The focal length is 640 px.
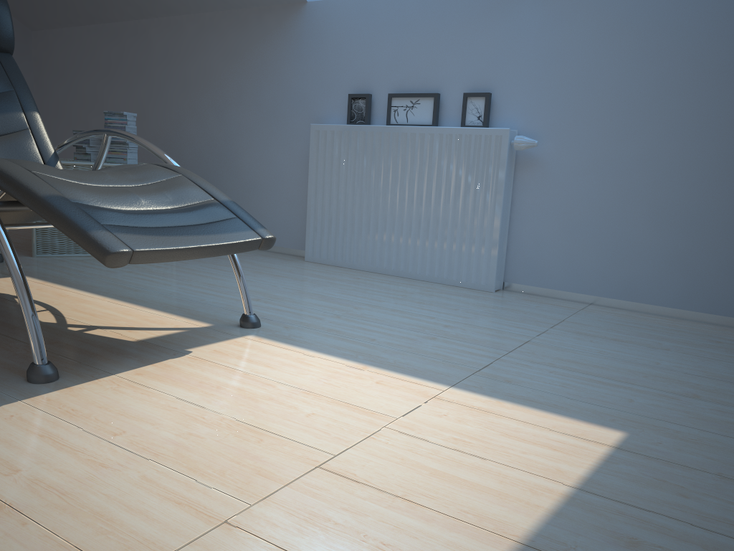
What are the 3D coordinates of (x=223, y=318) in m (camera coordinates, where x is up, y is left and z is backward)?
(-0.16, 0.53, -2.35)

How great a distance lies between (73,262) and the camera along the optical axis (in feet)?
10.8

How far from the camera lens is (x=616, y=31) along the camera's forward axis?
2.83m

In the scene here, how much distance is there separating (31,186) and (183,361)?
62cm

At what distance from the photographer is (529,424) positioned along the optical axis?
1.53m

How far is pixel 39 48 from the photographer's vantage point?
5218 mm

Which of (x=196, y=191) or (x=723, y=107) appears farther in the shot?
(x=723, y=107)

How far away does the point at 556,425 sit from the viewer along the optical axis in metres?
1.53

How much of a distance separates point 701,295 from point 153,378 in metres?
2.30

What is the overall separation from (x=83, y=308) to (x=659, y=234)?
7.94 feet

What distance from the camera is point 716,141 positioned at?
267 centimetres

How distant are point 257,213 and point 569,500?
323 cm

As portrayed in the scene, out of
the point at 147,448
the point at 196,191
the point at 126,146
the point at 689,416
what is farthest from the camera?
the point at 126,146

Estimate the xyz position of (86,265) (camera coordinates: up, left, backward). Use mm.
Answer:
(53, 1431, -3241)

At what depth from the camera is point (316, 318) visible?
242 centimetres

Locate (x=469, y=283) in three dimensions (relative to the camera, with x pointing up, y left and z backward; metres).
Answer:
(-0.04, -0.52, -3.22)

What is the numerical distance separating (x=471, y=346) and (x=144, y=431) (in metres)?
1.16

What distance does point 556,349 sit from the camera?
7.23ft

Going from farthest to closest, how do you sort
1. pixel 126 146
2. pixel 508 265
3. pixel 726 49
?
pixel 126 146, pixel 508 265, pixel 726 49

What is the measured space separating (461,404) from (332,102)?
2.50m

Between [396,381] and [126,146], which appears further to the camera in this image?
[126,146]

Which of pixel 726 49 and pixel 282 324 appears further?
pixel 726 49

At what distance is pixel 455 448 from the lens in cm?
137
